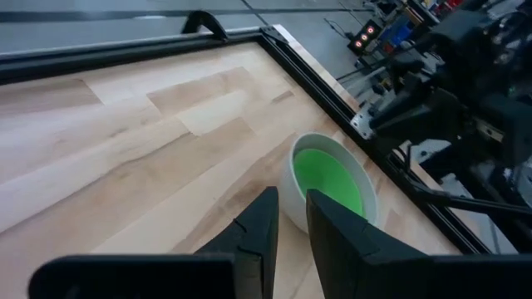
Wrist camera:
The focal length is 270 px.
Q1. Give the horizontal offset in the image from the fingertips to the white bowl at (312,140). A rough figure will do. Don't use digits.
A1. Two inches right.

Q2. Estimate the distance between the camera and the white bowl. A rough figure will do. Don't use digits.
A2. Fifteen inches.

